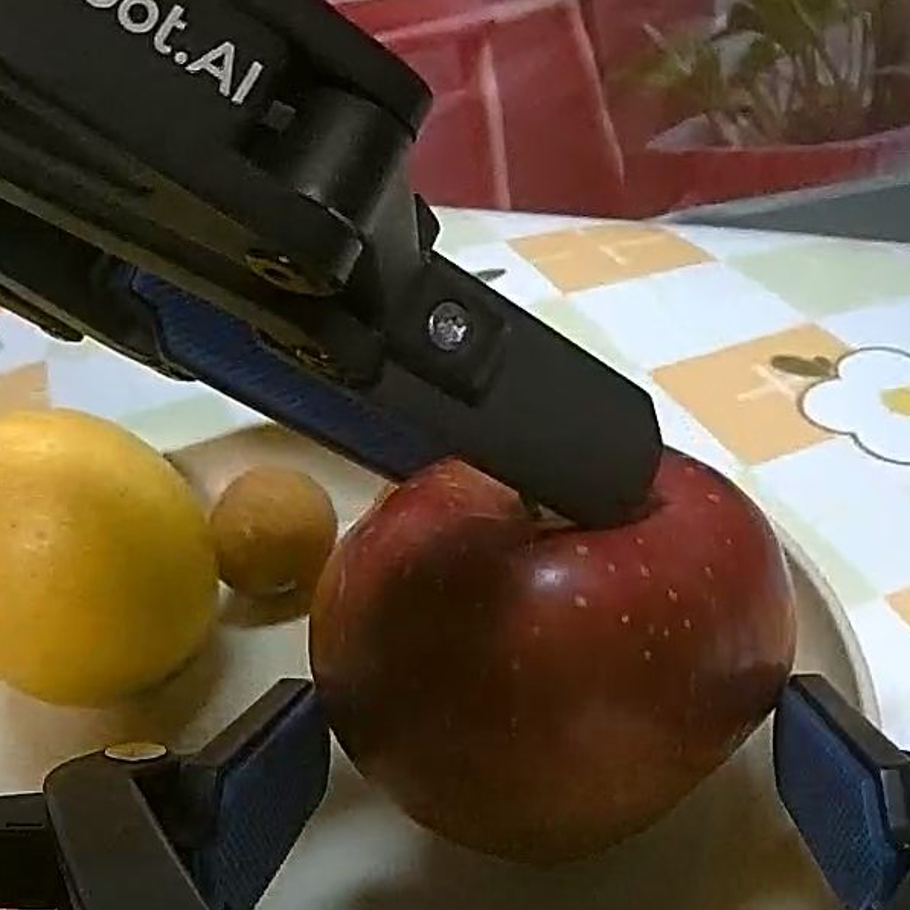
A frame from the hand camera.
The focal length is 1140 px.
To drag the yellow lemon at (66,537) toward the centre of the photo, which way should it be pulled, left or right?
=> right
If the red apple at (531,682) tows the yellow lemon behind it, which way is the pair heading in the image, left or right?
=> right
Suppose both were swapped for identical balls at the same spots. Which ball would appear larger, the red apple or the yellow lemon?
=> the red apple
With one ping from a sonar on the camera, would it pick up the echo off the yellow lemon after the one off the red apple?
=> yes
